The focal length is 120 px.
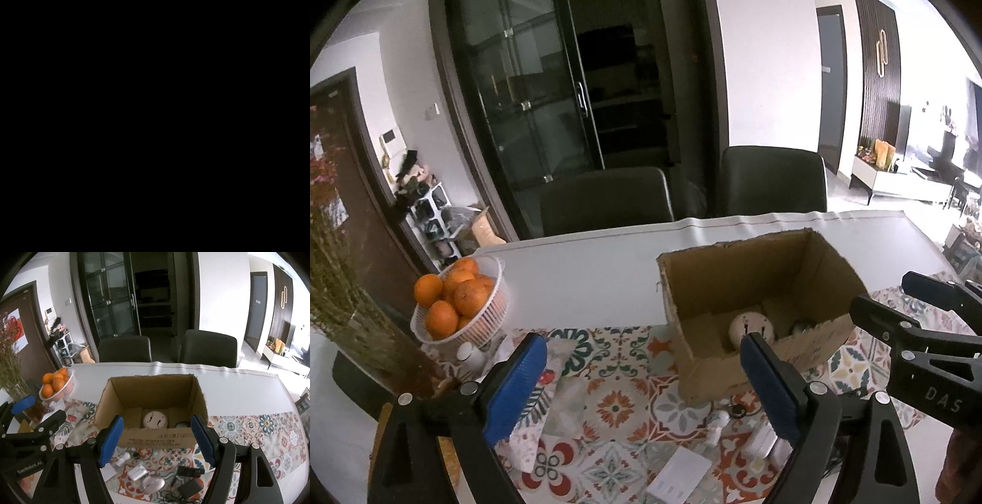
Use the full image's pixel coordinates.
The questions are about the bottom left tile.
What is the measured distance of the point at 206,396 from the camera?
0.432 metres

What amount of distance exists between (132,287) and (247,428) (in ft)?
5.174

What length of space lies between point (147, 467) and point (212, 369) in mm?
506

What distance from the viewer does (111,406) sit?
316 mm

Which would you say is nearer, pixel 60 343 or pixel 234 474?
pixel 234 474

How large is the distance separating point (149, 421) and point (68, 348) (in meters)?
1.878

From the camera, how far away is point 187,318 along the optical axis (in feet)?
4.276

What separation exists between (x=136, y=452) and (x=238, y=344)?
1578 mm

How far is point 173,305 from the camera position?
126.0cm

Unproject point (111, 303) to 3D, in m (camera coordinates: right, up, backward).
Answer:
(-0.587, 1.055, -1.191)

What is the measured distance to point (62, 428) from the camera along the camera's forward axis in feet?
1.009

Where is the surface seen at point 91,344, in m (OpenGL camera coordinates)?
(-1.004, 0.636, -1.556)

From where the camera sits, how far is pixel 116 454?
0.990 ft

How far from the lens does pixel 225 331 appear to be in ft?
3.665

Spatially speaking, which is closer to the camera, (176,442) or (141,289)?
(176,442)

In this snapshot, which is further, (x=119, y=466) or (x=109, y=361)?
(x=109, y=361)

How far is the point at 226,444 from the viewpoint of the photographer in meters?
0.061
